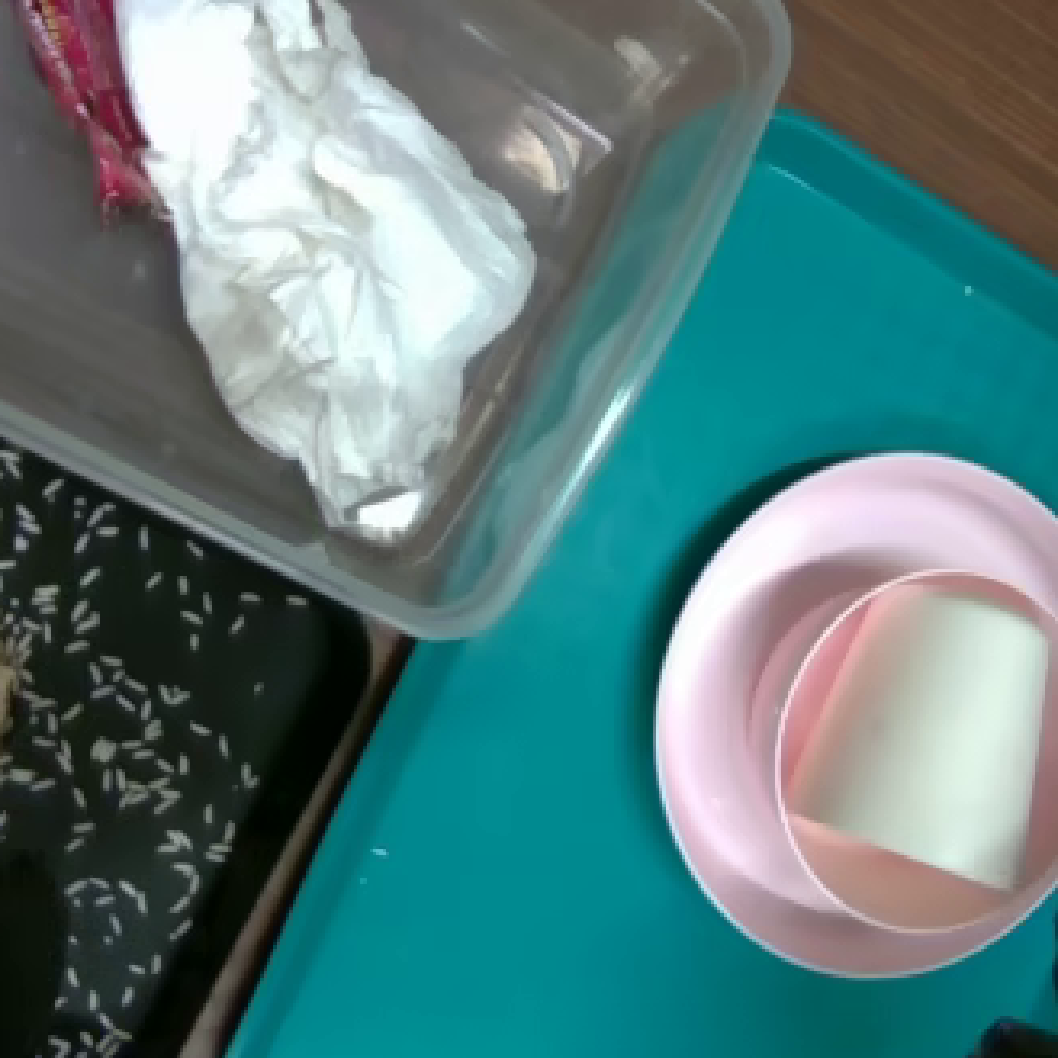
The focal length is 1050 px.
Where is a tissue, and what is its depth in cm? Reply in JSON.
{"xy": [352, 249], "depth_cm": 30.0}
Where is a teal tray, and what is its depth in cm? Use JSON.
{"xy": [509, 966], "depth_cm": 35.9}
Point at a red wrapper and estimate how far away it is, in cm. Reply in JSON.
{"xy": [72, 24], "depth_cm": 27.3}
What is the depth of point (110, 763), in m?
0.324
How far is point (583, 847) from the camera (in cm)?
36.4
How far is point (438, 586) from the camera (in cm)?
33.1
